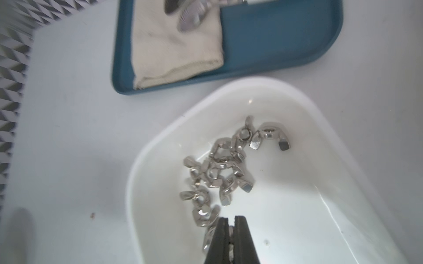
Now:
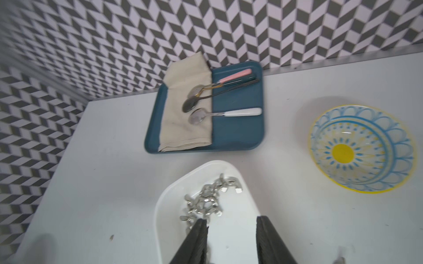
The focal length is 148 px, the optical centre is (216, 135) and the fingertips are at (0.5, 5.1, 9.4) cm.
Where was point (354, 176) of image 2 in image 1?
out of view
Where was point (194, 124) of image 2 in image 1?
[188, 31]
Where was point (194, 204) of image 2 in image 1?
[202, 171]
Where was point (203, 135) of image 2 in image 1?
[206, 48]
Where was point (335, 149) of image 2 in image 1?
out of view
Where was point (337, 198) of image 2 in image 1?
out of view
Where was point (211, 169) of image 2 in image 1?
[228, 108]
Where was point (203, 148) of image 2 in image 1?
[210, 75]
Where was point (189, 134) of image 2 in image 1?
[181, 50]
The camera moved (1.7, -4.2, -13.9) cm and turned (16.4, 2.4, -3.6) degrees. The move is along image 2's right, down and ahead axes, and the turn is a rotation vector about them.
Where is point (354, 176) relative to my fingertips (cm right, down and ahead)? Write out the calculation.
In image 1: out of view, so can't triangulate
Depth ≈ 22.9 cm
Right of the camera ≈ 21.3 cm
Down from the camera ≈ 5.8 cm
Offset = (right, down, depth) − fingertips = (21.3, 5.8, 22.9) − (0.5, 5.1, 9.4) = (20.8, 0.7, 13.5) cm
Between the fingers? no
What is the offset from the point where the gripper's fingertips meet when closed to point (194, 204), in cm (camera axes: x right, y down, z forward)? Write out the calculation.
In image 1: (202, 171)
Lens distortion: small, but non-square pixels can throw off triangulation
Depth ≈ 28.9 cm
Right of the camera ≈ -4.4 cm
Down from the camera ≈ 12.4 cm
Offset = (right, down, depth) − fingertips = (-4.4, 12.4, 28.9) − (0.5, 5.1, 9.4) = (-4.9, 7.3, 19.5) cm
Between the fingers? no
